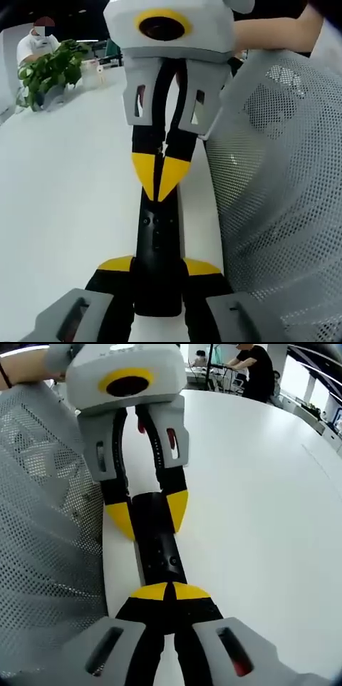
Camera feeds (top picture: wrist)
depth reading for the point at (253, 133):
0.169 m
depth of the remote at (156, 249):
0.115 m
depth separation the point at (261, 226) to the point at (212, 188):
0.058 m
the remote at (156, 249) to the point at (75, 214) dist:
0.105 m
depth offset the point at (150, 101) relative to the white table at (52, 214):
-0.030 m
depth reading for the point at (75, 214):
0.144 m
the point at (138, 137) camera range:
0.120 m
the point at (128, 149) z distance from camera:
0.226 m
